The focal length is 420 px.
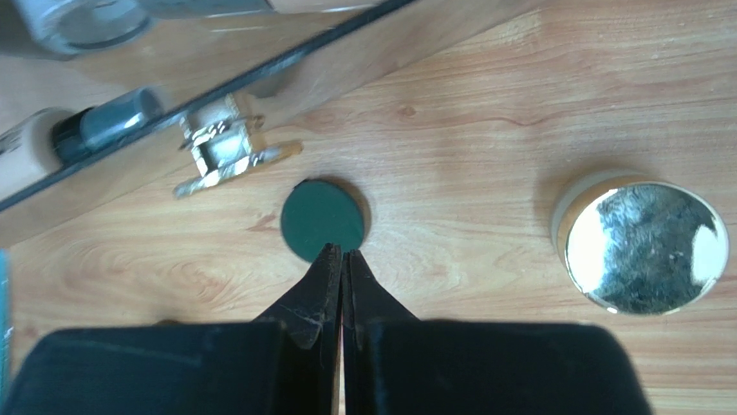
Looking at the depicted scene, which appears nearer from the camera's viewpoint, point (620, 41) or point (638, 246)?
point (638, 246)

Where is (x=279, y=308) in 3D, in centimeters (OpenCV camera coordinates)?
(-2.0, 2.2, 9.1)

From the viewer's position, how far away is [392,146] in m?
0.230

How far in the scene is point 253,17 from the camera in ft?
0.766

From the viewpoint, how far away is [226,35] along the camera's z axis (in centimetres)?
24.0

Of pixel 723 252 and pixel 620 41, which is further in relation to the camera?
pixel 620 41

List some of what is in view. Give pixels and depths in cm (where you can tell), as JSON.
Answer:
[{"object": "gold-rimmed compact", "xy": [643, 242], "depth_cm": 16.5}, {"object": "clear bottle", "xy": [75, 15]}, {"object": "dark green disc", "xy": [324, 217], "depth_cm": 24.0}]

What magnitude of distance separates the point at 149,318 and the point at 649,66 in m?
0.345

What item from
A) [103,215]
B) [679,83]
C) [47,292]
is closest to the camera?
[679,83]

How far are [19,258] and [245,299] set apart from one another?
21.5 cm

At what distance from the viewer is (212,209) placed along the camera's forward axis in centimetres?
26.8

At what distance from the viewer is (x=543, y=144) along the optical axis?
0.691ft

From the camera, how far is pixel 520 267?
0.743 feet

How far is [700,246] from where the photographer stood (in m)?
0.161

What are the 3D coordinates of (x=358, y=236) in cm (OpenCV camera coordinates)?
(-0.6, 1.6, 23.7)

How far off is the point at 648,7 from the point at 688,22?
0.056 feet

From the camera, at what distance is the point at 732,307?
0.206 m

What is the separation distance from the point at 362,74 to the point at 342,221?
8.1 centimetres
